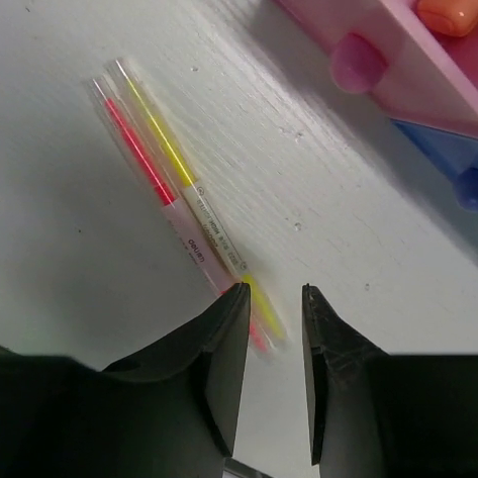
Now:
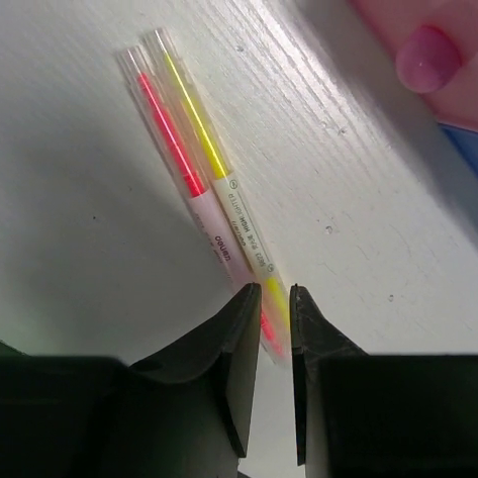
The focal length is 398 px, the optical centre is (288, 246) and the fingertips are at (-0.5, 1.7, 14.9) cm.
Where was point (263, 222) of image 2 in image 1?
[234, 223]
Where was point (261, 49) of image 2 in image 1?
[214, 67]
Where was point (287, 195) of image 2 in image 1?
[254, 197]
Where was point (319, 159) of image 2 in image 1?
[280, 161]
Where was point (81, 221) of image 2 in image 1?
[67, 235]
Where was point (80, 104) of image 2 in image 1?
[55, 130]
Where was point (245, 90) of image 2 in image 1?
[203, 105]
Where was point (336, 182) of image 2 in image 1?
[299, 181]
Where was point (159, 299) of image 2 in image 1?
[143, 302]
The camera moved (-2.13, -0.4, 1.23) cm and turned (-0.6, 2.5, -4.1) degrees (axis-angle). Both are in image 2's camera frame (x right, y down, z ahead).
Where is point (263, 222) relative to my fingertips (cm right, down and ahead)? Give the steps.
Match in image 1: (234, 223)
Lens distortion: small
With the camera's turn undone = (234, 223) rotated by (0.6, -2.5, 4.1) degrees = (218, 214)
Parallax in x = 218 − 263 = -45 px
Pixels from centre = 218 − 288 = -70 px
Depth = (focal length × move right − pixels from centre × move ahead) / parallax = (398 × (-2.13) − (-70) × 1.23) / (-45) = (-847.74 − (-86.1)) / (-45) = -761.64 / (-45) = 16.9 cm
Right of the camera = (x − centre x) × depth / focal length = (263 − 288) × 16.9 / 398 = -1.1 cm
Down from the camera = (y − centre y) × depth / focal length = (222 − 246) × 16.9 / 398 = -1.0 cm
From the fingertips = (right, down, depth) − fingertips = (-1.1, -1.0, 16.9) − (-0.5, 1.7, 14.9) = (-0.6, -2.7, 2.0) cm
If I closed now, would that point be between the fingertips? no
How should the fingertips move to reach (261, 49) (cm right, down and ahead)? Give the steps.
Match in image 1: (214, 67)
Lens distortion: small
With the camera's turn undone = (214, 67) rotated by (0.6, -2.5, 4.1) degrees = (209, 55)
Parallax in x = 209 − 261 = -52 px
Pixels from centre = 209 − 288 = -79 px
Depth = (focal length × move right − pixels from centre × move ahead) / parallax = (398 × (-2.13) − (-79) × 1.23) / (-52) = (-847.74 − (-97.17)) / (-52) = -750.57 / (-52) = 14.4 cm
Right of the camera = (x − centre x) × depth / focal length = (261 − 288) × 14.4 / 398 = -1.0 cm
Down from the camera = (y − centre y) × depth / focal length = (49 − 246) × 14.4 / 398 = -7.1 cm
From the fingertips = (right, down, depth) − fingertips = (-1.0, -7.1, 14.4) − (-0.5, 1.7, 14.9) = (-0.5, -8.8, -0.5) cm
If I closed now, would that point be between the fingertips? no
